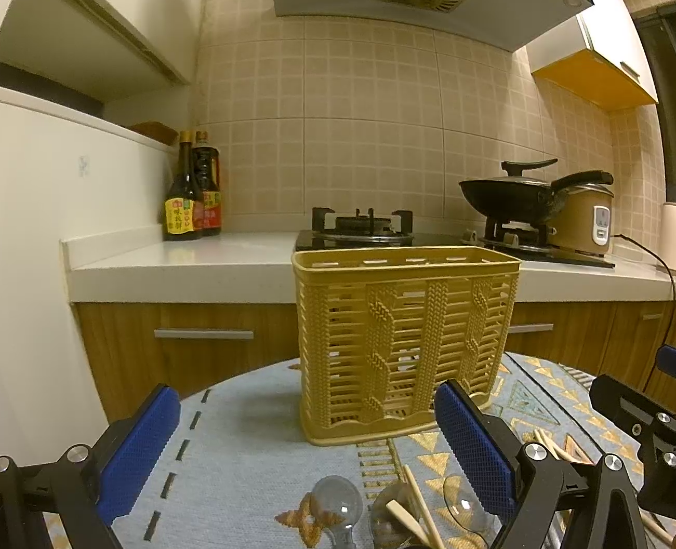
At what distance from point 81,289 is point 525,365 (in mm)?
609

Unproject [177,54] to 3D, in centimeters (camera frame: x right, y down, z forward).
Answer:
(-43.2, -64.5, 66.8)

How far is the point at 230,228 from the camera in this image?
0.923 meters

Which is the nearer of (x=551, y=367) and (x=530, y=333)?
(x=551, y=367)

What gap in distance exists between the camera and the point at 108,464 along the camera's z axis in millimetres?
52

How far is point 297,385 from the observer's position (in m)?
0.317

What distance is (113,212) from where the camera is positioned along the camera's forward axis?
47.5 cm

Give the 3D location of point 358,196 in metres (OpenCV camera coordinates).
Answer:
(0.063, -0.235, 0.946)

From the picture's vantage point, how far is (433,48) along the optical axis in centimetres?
86.6

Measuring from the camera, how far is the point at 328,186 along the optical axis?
0.932 m

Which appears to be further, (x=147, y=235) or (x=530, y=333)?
(x=147, y=235)

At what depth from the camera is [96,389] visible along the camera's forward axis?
39.3 cm

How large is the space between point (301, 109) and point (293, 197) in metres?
0.278

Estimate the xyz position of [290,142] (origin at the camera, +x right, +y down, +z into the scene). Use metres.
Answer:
(-0.134, -0.398, 0.893)

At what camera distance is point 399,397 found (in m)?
0.231

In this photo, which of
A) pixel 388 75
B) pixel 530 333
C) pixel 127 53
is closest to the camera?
pixel 530 333

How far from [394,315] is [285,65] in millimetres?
950

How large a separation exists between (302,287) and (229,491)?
0.152m

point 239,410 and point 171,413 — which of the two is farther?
point 239,410

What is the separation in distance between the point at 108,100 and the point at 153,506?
116.4cm

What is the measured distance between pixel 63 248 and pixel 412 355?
0.472m

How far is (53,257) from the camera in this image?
1.034ft

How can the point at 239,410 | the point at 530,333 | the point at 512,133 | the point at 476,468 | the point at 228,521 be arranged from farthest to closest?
the point at 512,133 → the point at 530,333 → the point at 239,410 → the point at 228,521 → the point at 476,468
